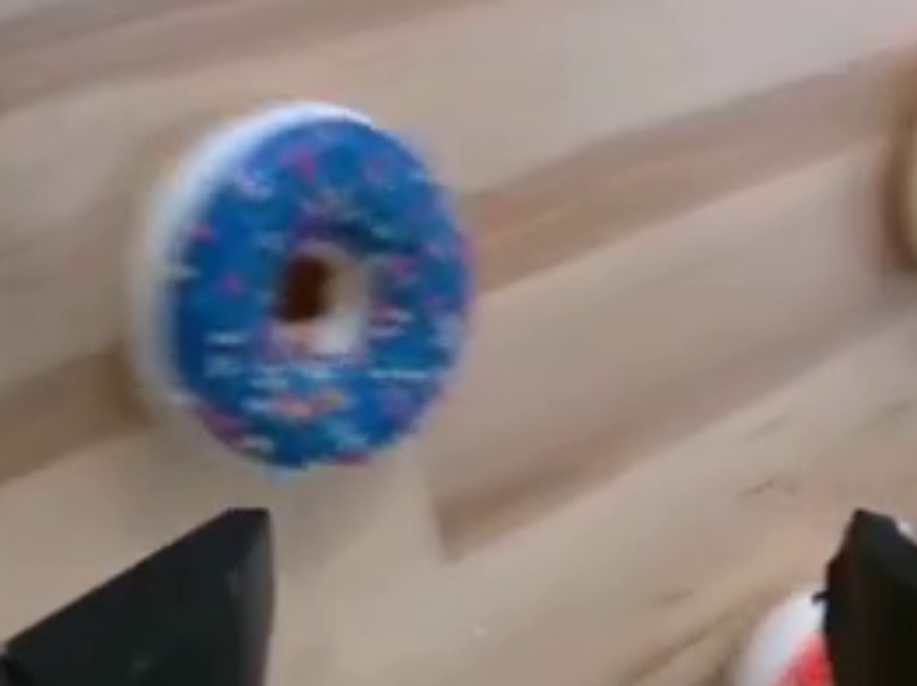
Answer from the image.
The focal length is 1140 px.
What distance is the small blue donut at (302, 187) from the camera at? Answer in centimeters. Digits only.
13.8

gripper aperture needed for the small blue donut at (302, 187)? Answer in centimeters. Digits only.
4.3

